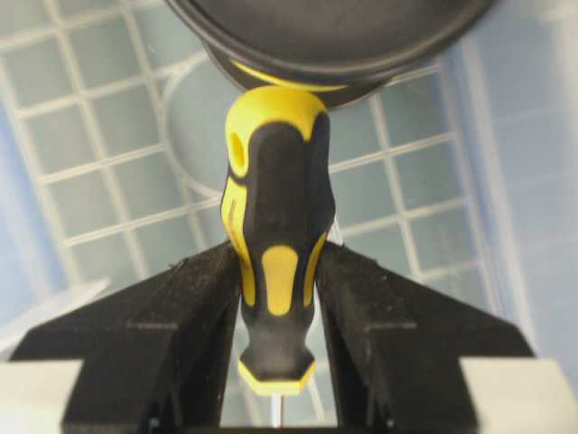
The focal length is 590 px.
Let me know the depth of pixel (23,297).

Its depth is about 0.237 metres.

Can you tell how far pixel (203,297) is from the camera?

Its depth is about 0.103 metres.

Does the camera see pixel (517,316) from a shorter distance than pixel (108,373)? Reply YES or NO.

NO

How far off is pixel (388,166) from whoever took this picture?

About 0.218 metres from the camera.

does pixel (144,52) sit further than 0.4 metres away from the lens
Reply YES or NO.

NO

